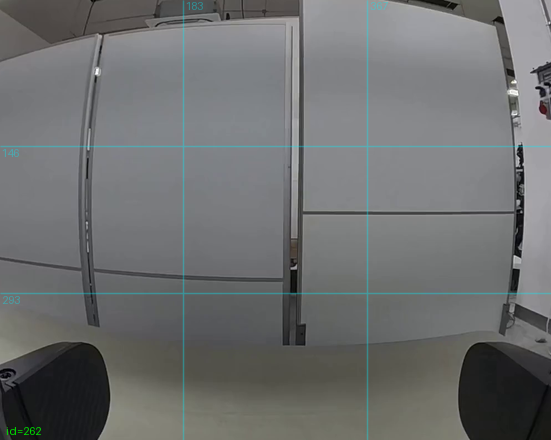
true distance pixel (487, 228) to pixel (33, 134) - 248 centimetres
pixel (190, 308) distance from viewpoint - 142 centimetres
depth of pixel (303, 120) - 135 centimetres
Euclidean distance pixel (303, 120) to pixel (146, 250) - 94 centimetres
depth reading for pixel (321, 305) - 140 centimetres
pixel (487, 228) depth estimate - 140 centimetres
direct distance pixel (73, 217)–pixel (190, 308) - 74 centimetres
